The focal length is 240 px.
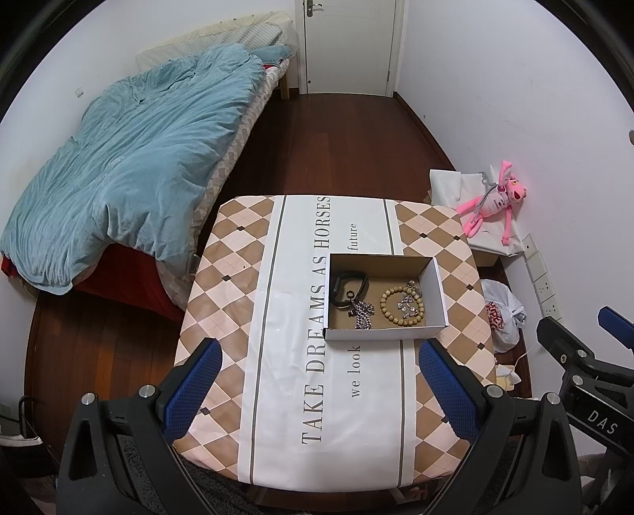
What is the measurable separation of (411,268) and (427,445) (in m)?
0.301

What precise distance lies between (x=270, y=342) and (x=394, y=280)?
0.792 ft

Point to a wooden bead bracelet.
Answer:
(402, 303)

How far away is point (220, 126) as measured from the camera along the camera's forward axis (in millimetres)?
584

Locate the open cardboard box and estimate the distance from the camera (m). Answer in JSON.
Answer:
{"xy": [384, 333], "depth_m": 0.327}

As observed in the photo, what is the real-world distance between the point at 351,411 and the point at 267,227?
37.9 centimetres

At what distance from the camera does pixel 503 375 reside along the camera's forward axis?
610mm

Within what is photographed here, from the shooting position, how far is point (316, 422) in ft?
1.014

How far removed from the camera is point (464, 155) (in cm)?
105.8

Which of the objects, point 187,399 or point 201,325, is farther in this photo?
point 201,325

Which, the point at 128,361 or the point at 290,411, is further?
the point at 128,361

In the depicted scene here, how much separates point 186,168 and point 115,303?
0.882 metres

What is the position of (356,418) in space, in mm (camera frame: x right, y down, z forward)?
(57, 223, 311)

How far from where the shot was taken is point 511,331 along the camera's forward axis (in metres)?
0.645

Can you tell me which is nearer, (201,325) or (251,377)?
(251,377)

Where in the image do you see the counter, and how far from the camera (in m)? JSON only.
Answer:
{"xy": [277, 416], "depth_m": 0.312}

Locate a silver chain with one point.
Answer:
(363, 313)

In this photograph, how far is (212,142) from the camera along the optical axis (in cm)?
54.0

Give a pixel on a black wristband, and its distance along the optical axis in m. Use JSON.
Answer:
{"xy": [348, 287], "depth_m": 0.420}

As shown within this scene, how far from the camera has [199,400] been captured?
0.076 metres

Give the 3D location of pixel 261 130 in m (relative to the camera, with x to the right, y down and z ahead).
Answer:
(-0.416, -1.011, 1.536)

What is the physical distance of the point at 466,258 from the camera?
450mm
